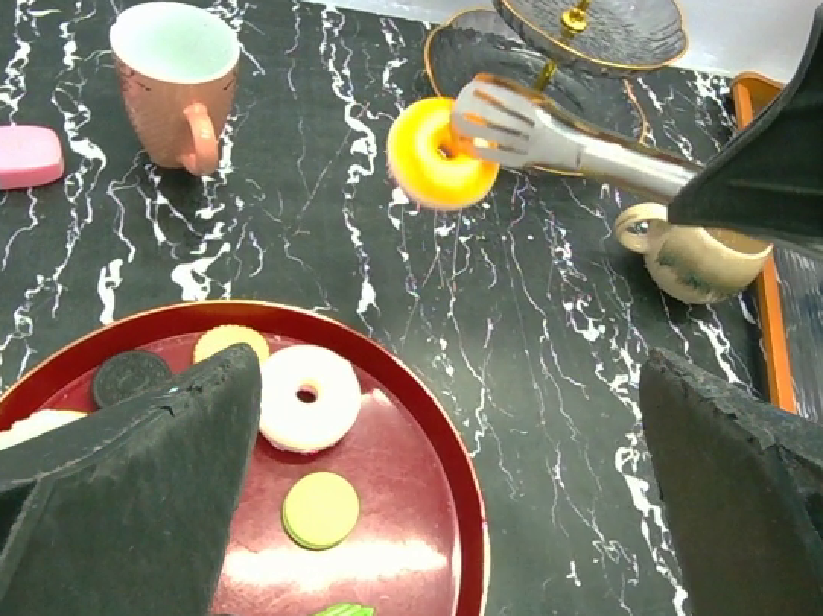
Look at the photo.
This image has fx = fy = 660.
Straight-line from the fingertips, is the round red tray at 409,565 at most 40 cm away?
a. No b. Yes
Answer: b.
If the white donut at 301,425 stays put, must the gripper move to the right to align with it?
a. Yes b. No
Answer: b.
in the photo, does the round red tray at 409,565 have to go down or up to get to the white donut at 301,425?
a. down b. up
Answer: b.
